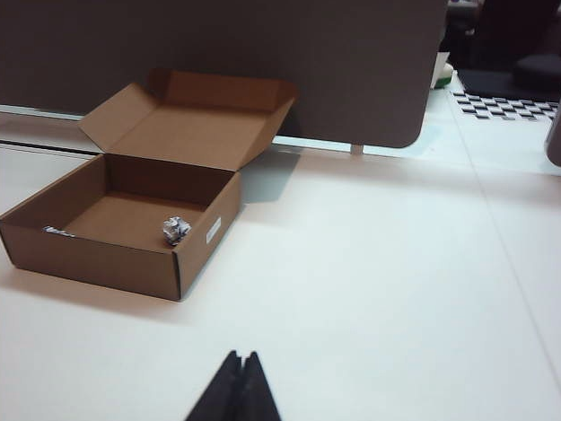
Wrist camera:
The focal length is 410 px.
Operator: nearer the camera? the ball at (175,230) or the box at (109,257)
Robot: The box
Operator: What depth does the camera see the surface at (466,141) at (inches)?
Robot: About 32.1 inches
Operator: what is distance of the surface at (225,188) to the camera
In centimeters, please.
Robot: About 49.9 centimeters
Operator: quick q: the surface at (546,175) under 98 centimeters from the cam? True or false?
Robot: True
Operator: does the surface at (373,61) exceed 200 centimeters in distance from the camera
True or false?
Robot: False
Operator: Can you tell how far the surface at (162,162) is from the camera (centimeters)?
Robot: About 55.8 centimeters
